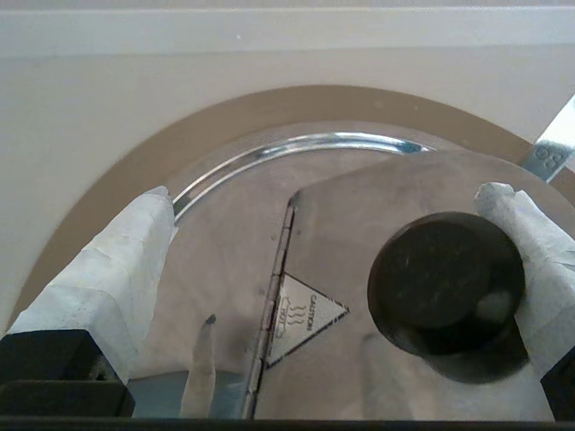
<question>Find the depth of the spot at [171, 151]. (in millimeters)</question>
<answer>206 mm</answer>
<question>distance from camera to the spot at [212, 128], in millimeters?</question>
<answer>216 mm</answer>
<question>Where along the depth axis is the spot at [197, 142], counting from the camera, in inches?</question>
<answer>8.3 in</answer>
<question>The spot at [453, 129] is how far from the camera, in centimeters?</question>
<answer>22.3 cm</answer>
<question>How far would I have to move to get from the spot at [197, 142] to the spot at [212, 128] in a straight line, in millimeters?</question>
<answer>13 mm</answer>
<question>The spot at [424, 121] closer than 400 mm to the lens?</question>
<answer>yes</answer>
